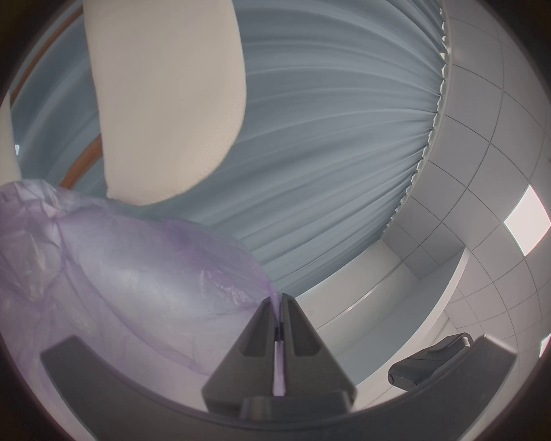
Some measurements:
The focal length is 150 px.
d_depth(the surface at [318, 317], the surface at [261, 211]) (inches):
45.6
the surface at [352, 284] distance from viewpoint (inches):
80.1
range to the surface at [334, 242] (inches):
52.9
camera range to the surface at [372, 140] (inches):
26.4
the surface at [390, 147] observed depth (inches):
31.9
